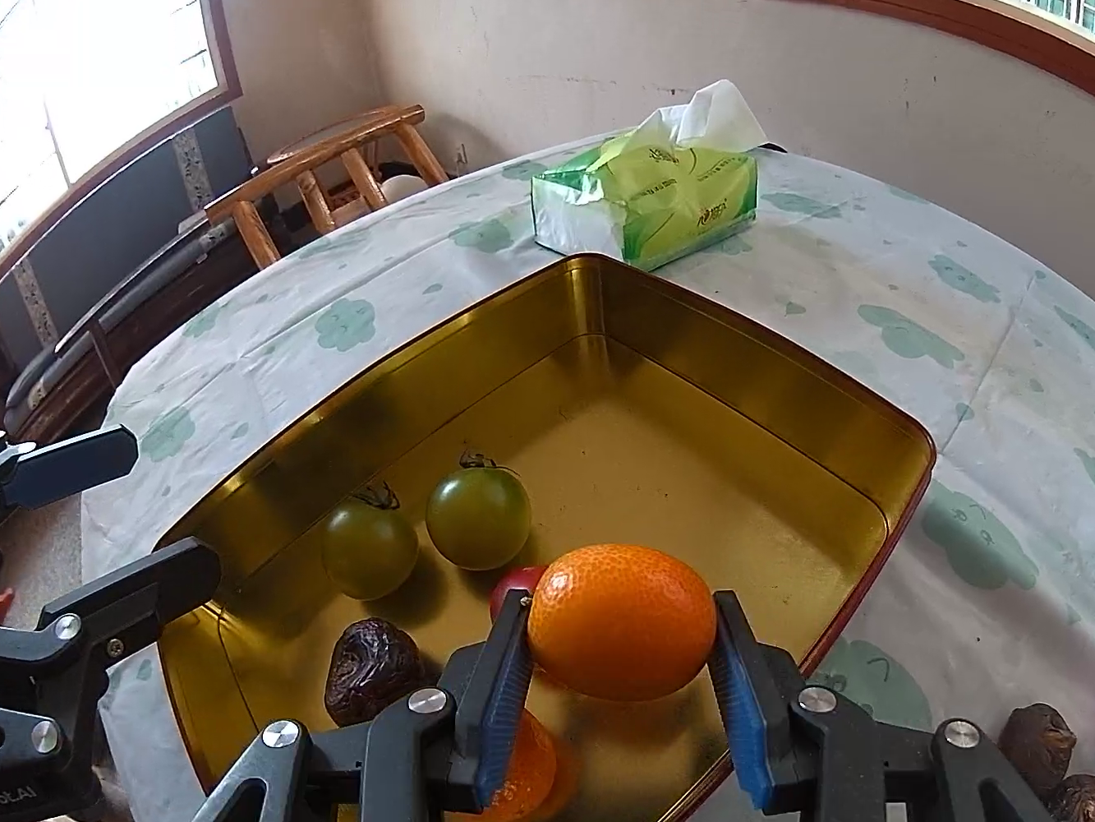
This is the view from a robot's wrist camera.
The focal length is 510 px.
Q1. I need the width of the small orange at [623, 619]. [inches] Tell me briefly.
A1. The small orange at [623, 619]: about 1.5 inches.

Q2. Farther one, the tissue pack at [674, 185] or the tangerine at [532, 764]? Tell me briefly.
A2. The tissue pack lies farther out.

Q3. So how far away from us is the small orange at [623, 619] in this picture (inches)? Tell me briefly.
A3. It's roughly 3.9 inches from the lens.

